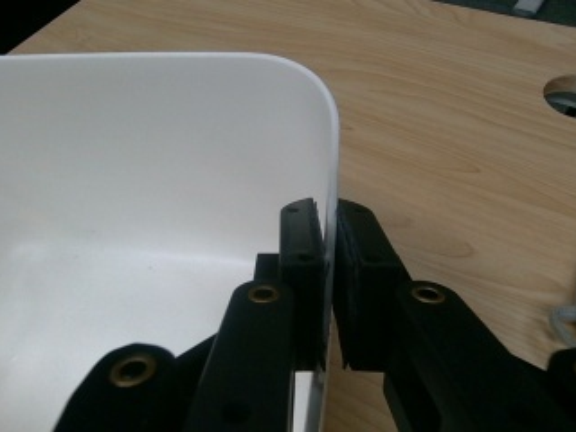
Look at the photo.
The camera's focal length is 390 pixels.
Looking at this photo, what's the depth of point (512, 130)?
About 29.1 centimetres.

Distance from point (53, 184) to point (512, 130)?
Just about 31.4 centimetres.

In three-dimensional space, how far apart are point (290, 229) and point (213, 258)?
Estimated: 16.1 centimetres.

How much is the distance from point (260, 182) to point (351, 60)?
Estimated: 22.0 centimetres.

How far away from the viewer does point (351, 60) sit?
Depth: 35.8 centimetres.

